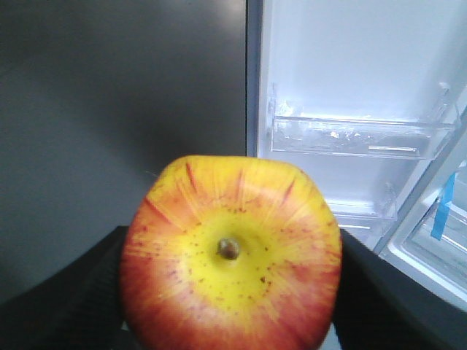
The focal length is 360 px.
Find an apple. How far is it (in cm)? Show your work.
Location: (232, 253)
Opposite edges: (122, 252), (341, 252)
Size in pixels = 341 - 122 = 219 px
True size ≈ 6.0 cm
Depth = focal length · true size / size in pixels = 360 · 6.0 / 219 = 9.9 cm
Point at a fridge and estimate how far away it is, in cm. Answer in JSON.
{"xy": [357, 84], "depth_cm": 57.1}
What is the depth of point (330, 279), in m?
0.096
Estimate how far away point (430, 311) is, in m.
0.075
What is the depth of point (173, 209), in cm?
10.1
